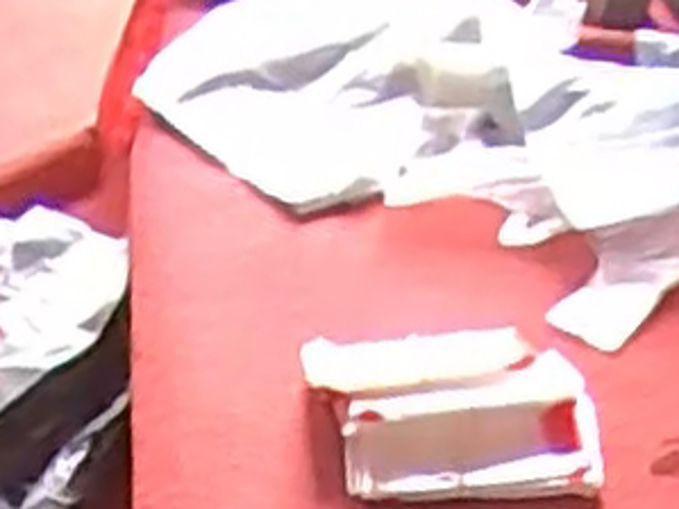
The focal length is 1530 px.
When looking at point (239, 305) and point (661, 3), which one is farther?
point (661, 3)

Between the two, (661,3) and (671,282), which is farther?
(661,3)

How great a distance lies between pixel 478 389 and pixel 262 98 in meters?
0.354

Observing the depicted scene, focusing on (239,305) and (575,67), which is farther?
(575,67)

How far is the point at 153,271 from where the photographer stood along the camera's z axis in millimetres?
930

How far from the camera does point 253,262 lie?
3.056 ft

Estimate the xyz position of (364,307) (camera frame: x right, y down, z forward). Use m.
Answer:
(0.015, 0.031, 0.883)

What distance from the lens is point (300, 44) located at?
3.649ft

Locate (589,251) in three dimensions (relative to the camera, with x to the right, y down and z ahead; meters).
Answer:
(0.151, -0.002, 0.916)

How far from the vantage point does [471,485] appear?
75.0 cm

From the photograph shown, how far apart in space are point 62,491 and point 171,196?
0.641 ft

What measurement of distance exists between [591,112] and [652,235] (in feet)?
0.322

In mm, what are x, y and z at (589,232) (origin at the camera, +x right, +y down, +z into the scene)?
(151, -13, 921)

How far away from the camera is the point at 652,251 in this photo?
35.97 inches

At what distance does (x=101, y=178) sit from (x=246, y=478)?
55.1cm

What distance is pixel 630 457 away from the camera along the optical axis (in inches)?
30.04

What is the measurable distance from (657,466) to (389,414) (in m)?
0.139

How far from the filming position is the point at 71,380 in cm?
103.4

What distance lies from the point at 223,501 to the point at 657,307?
0.939ft

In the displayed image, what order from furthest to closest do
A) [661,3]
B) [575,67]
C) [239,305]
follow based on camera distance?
[661,3] → [575,67] → [239,305]

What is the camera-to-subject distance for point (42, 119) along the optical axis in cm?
137.6

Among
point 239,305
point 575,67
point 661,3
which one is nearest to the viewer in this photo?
point 239,305

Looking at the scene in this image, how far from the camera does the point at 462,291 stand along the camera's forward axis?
2.961 ft
